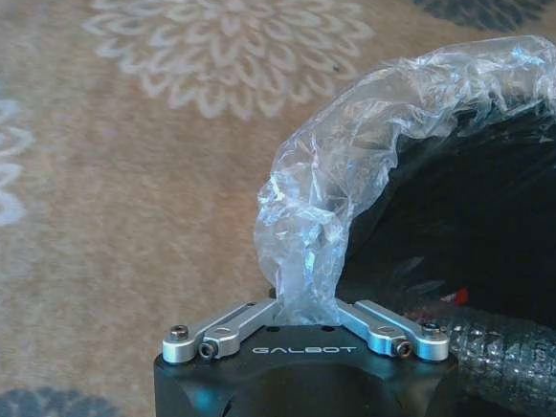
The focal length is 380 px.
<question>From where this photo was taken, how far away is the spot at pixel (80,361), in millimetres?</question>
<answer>391 mm</answer>
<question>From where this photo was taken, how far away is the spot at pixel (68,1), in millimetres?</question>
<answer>562 mm</answer>
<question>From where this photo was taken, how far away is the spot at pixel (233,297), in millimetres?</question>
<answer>439 mm</answer>
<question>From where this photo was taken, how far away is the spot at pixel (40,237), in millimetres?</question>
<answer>430 mm</answer>
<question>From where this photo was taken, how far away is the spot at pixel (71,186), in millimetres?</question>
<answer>458 mm</answer>
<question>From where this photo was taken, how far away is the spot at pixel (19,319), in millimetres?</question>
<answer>396 mm</answer>
